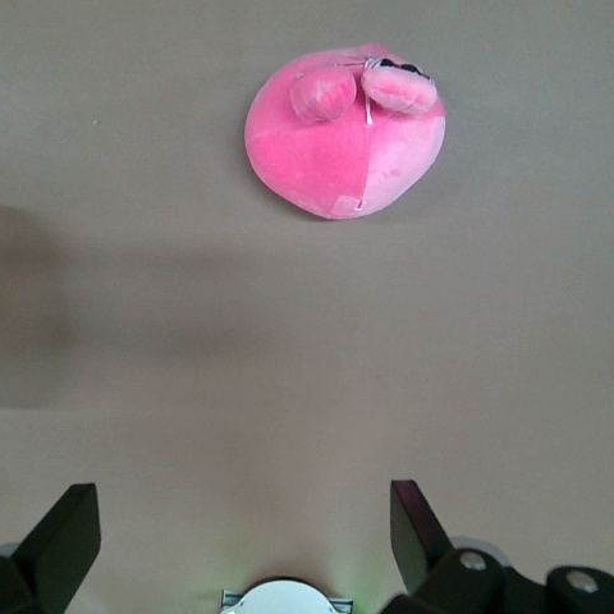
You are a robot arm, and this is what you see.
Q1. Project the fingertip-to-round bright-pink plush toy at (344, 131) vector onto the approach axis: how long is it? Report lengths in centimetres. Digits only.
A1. 26.5

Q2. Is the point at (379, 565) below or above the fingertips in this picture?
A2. below

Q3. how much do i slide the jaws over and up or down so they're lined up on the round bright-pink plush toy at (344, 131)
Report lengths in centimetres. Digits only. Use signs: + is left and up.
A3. [-6.8, 17.7]

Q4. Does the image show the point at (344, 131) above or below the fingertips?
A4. above

